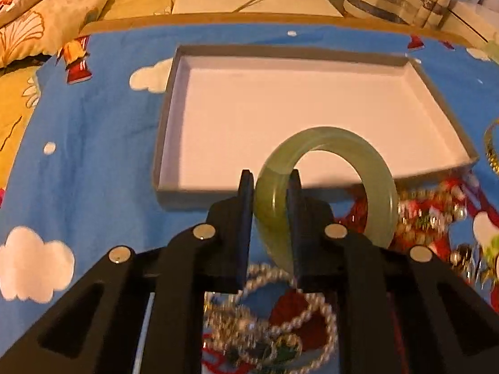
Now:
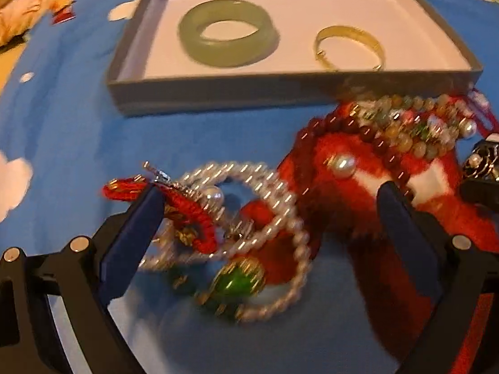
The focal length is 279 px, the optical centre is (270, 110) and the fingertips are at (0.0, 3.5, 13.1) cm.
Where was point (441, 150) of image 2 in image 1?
[436, 237]
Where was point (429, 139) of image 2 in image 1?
[428, 229]
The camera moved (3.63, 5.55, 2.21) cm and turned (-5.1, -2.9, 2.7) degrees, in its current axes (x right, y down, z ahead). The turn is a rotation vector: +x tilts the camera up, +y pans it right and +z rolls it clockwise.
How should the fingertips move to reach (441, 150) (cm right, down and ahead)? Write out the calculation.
In image 1: (436, 237)
Lens distortion: too large to triangulate
Estimated depth ≈ 16.3 cm
Right of the camera ≈ 11.6 cm
Down from the camera ≈ 2.7 cm
Offset = (right, down, depth) - fingertips = (11.6, 2.7, 16.3) - (0.0, 3.5, 13.1) = (11.6, -0.8, 3.2) cm
Between the fingers? no
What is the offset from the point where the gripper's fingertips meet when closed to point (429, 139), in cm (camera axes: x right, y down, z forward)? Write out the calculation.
In image 1: (428, 229)
Lens distortion: too large to triangulate
Estimated depth ≈ 16.4 cm
Right of the camera ≈ 10.7 cm
Down from the camera ≈ 1.9 cm
Offset = (right, down, depth) - fingertips = (10.7, 1.9, 16.4) - (0.0, 3.5, 13.1) = (10.7, -1.6, 3.3) cm
Between the fingers? no
